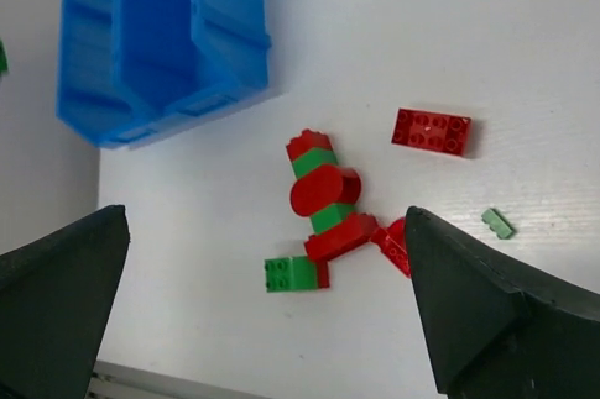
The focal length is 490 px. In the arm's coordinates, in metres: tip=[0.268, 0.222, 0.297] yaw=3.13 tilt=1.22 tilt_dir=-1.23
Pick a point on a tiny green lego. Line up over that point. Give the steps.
Tiny green lego: at (492, 219)
Going straight down, the gripper lands at: (543, 243)
Error right in the image ≈ -0.033 m
Error up in the image ≈ 0.019 m
Image right, in the arm's axes = (cos(yaw), sin(yaw)) = (cos(3.13), sin(3.13)) = (-1.000, 0.012)
Image up, in the arm's axes = (-sin(yaw), cos(yaw)) = (-0.012, -1.000)
Move = error right × image right + error up × image up = -0.033 × (-1.000, 0.012) + 0.019 × (-0.012, -1.000) = (0.033, -0.019) m
New position = tip + move = (0.268, 0.222) + (0.033, -0.019) = (0.301, 0.203) m
Distance to move = √(0.033² + (-0.019)²) = 0.038 m
Already lined up (within 0.02 m)? 0.038 ≥ 0.02, so no
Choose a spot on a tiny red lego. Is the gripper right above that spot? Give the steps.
Tiny red lego: at (438, 132)
Going straight down, the gripper lands at: (543, 243)
Error right in the image ≈ -0.063 m
Error up in the image ≈ 0.088 m
Image right, in the arm's axes = (cos(yaw), sin(yaw)) = (cos(3.13), sin(3.13)) = (-1.000, 0.012)
Image up, in the arm's axes = (-sin(yaw), cos(yaw)) = (-0.012, -1.000)
Move = error right × image right + error up × image up = -0.063 × (-1.000, 0.012) + 0.088 × (-0.012, -1.000) = (0.062, -0.089) m
New position = tip + move = (0.268, 0.222) + (0.062, -0.089) = (0.330, 0.133) m
Distance to move = √(0.062² + (-0.089)²) = 0.108 m
Lined up (within 0.02 m)? 0.108 ≥ 0.02, so no
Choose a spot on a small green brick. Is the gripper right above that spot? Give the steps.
Small green brick: at (317, 157)
Going straight down, the gripper lands at: (543, 243)
Error right in the image ≈ -0.176 m
Error up in the image ≈ 0.082 m
Image right, in the arm's axes = (cos(yaw), sin(yaw)) = (cos(3.13), sin(3.13)) = (-1.000, 0.012)
Image up, in the arm's axes = (-sin(yaw), cos(yaw)) = (-0.012, -1.000)
Move = error right × image right + error up × image up = -0.176 × (-1.000, 0.012) + 0.082 × (-0.012, -1.000) = (0.175, -0.084) m
New position = tip + move = (0.268, 0.222) + (0.175, -0.084) = (0.443, 0.138) m
Distance to move = √(0.175² + (-0.084)²) = 0.194 m
Lined up (within 0.02 m)? 0.194 ≥ 0.02, so no
